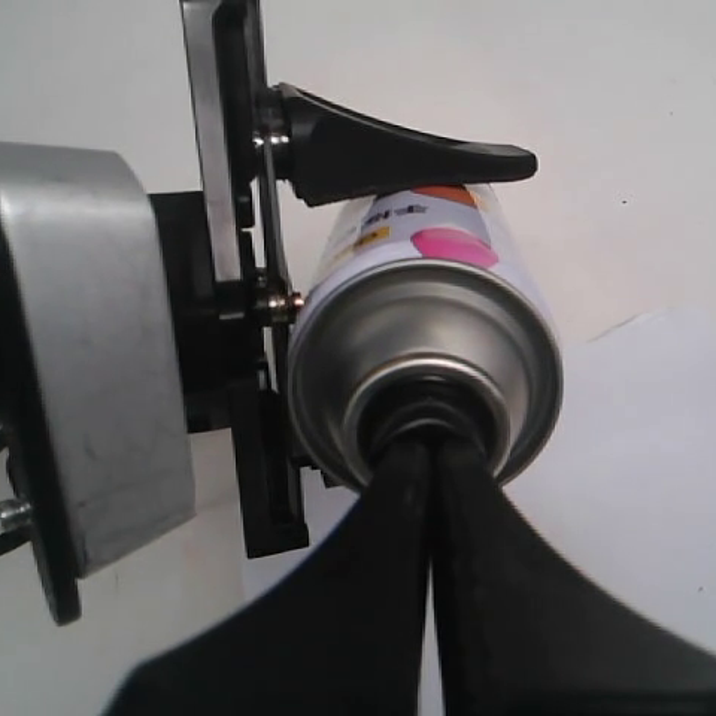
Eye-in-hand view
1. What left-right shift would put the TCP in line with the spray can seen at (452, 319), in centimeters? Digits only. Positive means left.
-0.5
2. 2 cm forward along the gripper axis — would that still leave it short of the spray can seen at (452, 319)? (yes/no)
yes
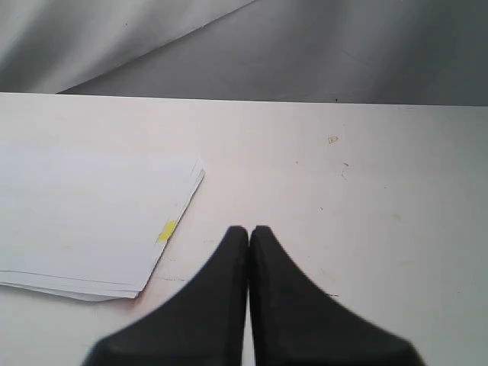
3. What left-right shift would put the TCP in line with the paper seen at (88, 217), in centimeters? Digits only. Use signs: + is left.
16.6
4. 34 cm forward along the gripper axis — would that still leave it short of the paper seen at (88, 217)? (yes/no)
no
